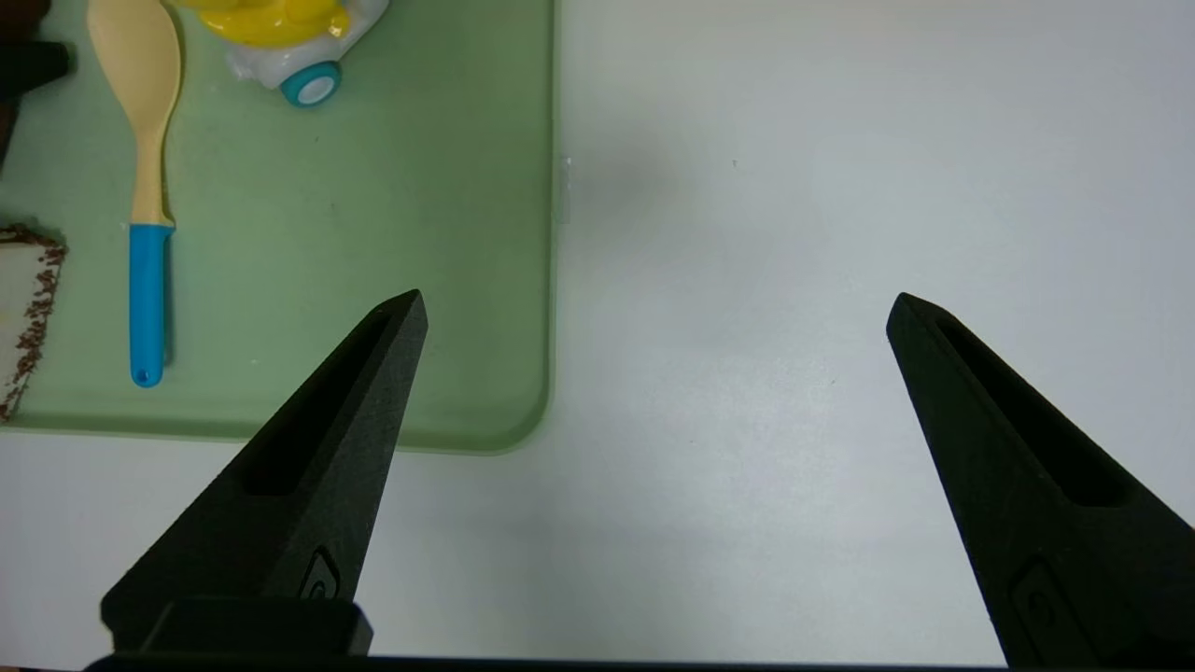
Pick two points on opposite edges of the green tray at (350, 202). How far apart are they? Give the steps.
Real size ~ 25.7 cm
Edges: (38, 222), (550, 226)
Size in pixels = sqrt((550 - 38)**2 + (226 - 222)**2) = 512 px
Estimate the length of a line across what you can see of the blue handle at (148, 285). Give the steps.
Real size ~ 7.7 cm
Edges: (143, 386), (151, 225)
Size in pixels = sqrt((151 - 143)**2 + (386 - 225)**2) = 161 px
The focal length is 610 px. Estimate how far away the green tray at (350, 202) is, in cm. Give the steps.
Depth = focal length * real size / size in pixels = 610 * 25.7 / 512 = 30.6 cm
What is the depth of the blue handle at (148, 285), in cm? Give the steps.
Depth = focal length * real size / size in pixels = 610 * 7.7 / 161 = 29.2 cm
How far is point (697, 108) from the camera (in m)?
0.27
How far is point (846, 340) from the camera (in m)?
0.28
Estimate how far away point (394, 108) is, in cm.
28.1
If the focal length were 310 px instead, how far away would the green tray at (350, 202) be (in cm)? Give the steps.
Depth = focal length * real size / size in pixels = 310 * 25.7 / 512 = 15.6 cm
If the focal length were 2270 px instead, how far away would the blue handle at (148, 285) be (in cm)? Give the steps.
Depth = focal length * real size / size in pixels = 2270 * 7.7 / 161 = 108.6 cm
